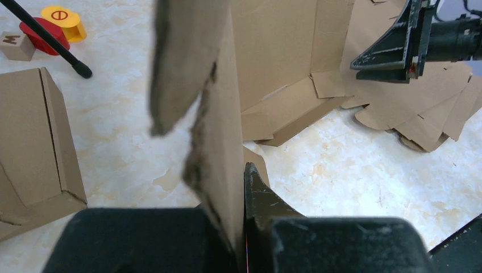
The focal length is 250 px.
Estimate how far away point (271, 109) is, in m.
0.437
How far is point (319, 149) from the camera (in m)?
0.416
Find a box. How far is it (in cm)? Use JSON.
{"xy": [42, 193], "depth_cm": 25.0}
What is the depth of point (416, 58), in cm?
35.5
